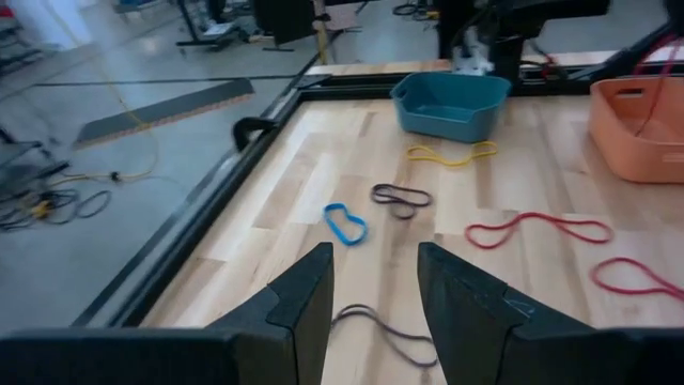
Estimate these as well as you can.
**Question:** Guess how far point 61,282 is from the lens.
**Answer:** About 158.5 centimeters

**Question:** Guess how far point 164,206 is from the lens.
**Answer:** About 191.5 centimeters

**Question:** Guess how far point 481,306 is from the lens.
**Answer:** About 6.6 centimeters

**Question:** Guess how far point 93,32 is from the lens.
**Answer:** About 505.0 centimeters

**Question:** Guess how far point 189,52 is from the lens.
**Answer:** About 408.4 centimeters

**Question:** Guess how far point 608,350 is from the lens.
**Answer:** About 3.9 centimeters

